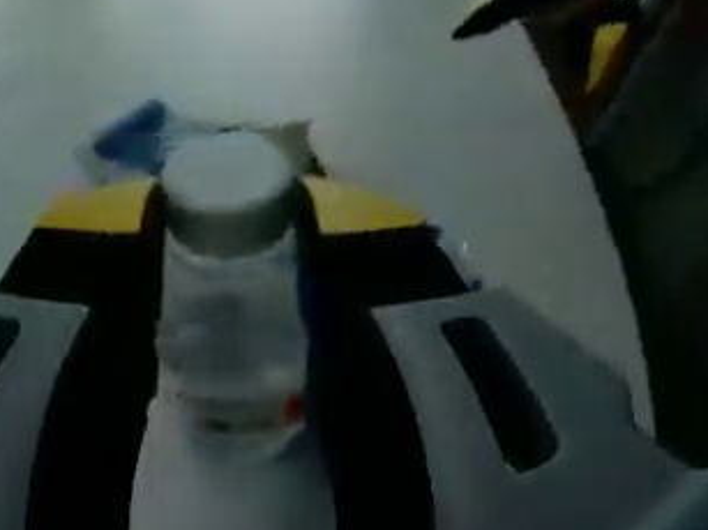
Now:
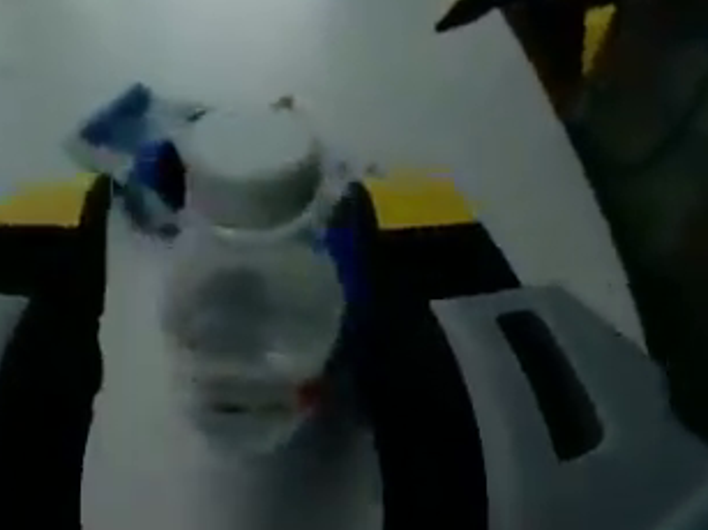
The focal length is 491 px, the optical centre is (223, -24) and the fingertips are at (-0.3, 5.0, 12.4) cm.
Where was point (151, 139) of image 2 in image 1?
[162, 155]
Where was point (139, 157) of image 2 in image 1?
[152, 173]
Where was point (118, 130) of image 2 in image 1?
[129, 145]
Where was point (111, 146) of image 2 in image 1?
[122, 161]
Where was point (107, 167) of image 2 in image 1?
[126, 178]
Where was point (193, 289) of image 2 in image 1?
[174, 314]
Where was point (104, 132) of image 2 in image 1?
[114, 147]
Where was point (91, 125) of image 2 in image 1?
[102, 139]
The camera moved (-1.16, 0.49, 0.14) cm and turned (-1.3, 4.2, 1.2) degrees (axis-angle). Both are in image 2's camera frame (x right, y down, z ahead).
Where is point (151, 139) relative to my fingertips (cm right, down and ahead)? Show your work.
In image 1: (162, 155)
Lens distortion: too large to triangulate
Depth ≈ 36.2 cm
Right of the camera ≈ -5.6 cm
Down from the camera ≈ 12.6 cm
Offset = (right, down, depth) - fingertips = (-5.6, 12.6, 36.2) - (-0.3, 5.0, 12.4) = (-5.3, 7.6, 23.8) cm
Between the fingers? no
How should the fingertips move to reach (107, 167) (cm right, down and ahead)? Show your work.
In image 1: (126, 178)
Lens distortion: too large to triangulate
Depth ≈ 32.1 cm
Right of the camera ≈ -8.2 cm
Down from the camera ≈ 13.4 cm
Offset = (right, down, depth) - fingertips = (-8.2, 13.4, 32.1) - (-0.3, 5.0, 12.4) = (-7.9, 8.4, 19.7) cm
Between the fingers? no
